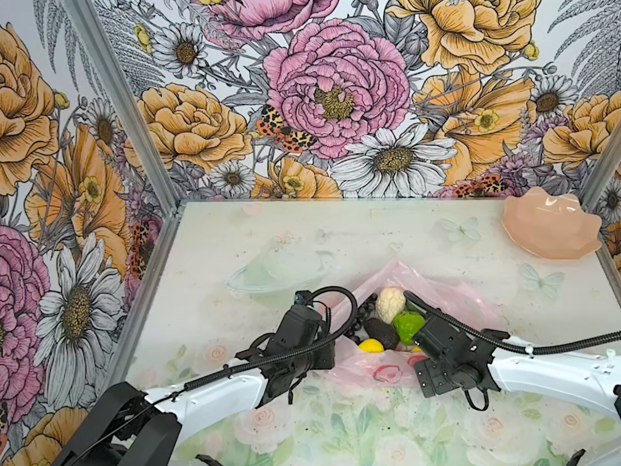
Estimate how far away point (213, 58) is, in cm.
95.0
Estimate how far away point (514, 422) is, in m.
0.859
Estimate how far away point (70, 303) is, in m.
0.850
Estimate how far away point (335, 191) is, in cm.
125.6
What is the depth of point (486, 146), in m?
1.136
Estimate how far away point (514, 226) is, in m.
1.132
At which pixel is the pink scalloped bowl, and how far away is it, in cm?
(551, 227), 113.8 cm
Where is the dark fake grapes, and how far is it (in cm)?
(358, 318), 95.7 cm
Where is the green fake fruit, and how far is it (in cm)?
(405, 323), 91.6 cm
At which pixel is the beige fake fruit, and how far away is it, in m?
(387, 304), 0.959 m
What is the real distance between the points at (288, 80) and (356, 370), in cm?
65.9
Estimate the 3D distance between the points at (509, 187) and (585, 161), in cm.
20.4
